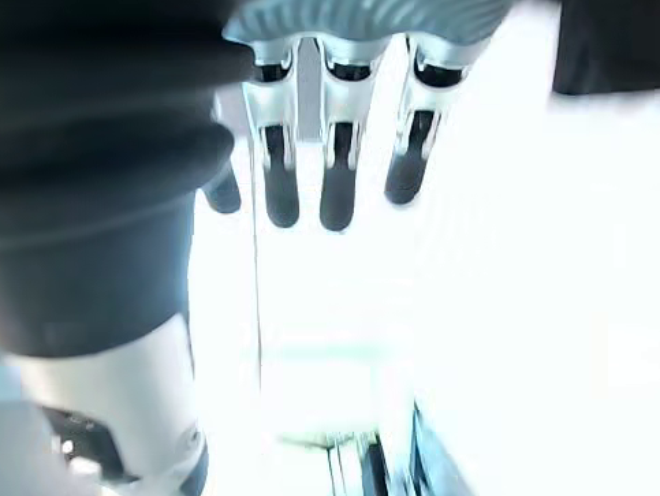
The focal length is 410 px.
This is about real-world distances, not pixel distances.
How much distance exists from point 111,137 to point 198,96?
1.4 cm

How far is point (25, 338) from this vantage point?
8.6 cm

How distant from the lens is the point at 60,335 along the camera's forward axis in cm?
8.8

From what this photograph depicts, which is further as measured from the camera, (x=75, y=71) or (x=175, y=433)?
(x=175, y=433)

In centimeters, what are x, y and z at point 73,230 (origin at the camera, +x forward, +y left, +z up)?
(6.8, 4.3, 0.3)

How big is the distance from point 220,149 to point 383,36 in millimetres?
43

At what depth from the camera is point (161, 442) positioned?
0.418 feet

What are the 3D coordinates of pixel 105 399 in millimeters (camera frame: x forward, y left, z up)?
(105, 59, -40)

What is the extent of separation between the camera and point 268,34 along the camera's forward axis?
85 millimetres

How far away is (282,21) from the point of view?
0.266 ft

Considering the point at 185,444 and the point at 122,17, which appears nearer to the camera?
the point at 122,17

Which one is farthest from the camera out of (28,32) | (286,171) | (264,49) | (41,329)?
(286,171)

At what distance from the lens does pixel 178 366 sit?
116mm

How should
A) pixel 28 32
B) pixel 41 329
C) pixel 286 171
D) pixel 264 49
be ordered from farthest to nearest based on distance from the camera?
pixel 286 171 > pixel 264 49 > pixel 41 329 > pixel 28 32

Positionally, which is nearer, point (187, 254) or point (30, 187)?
point (30, 187)

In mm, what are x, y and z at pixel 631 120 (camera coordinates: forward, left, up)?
(305, -214, 90)

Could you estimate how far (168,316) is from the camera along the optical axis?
0.334 ft

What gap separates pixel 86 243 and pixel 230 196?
14.2 centimetres

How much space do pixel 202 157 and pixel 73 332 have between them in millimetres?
54

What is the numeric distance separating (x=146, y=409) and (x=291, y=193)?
0.112m

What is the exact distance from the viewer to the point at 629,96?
30.5 centimetres

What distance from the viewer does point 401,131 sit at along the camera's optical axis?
152 mm

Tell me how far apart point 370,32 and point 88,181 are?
6.2cm
